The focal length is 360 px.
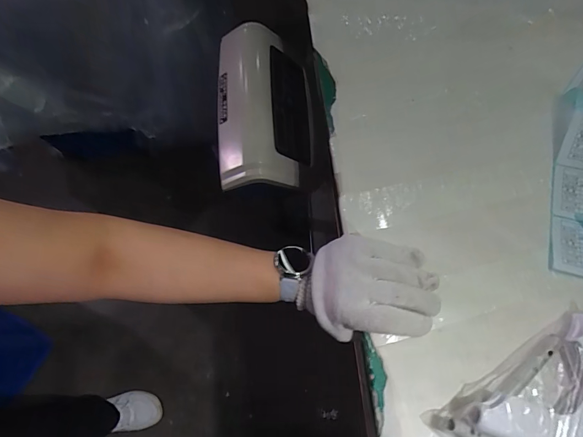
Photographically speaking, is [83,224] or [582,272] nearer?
[83,224]

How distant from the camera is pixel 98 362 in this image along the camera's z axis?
108.7 cm

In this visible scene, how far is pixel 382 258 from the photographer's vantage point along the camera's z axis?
0.354 m

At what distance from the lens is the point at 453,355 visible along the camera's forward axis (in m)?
0.347

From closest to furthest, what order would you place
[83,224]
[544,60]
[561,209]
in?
[83,224] → [561,209] → [544,60]

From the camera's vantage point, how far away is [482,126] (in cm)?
42.5

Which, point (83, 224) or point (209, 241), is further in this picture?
point (209, 241)

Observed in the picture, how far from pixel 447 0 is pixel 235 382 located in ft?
3.373

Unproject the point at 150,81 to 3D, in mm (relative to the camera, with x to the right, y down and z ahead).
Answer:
(-313, -304, 803)

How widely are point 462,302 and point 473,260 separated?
0.046 meters

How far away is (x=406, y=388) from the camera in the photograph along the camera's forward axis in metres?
0.339

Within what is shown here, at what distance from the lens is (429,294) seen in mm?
353

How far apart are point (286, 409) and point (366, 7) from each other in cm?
99.5

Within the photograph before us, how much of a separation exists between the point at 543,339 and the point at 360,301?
179 millimetres

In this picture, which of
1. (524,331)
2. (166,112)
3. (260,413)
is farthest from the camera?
(260,413)

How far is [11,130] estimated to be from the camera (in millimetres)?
832

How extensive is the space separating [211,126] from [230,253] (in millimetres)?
588

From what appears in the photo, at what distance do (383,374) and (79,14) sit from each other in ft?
2.539

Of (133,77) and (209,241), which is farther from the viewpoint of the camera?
(133,77)

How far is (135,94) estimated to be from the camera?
0.836 m

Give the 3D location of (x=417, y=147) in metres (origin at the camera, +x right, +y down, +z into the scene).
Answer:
(0.146, -0.082, 0.418)

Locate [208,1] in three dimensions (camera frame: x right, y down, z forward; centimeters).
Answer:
(-15.3, -40.0, 66.7)

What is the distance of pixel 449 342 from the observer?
35.0 cm
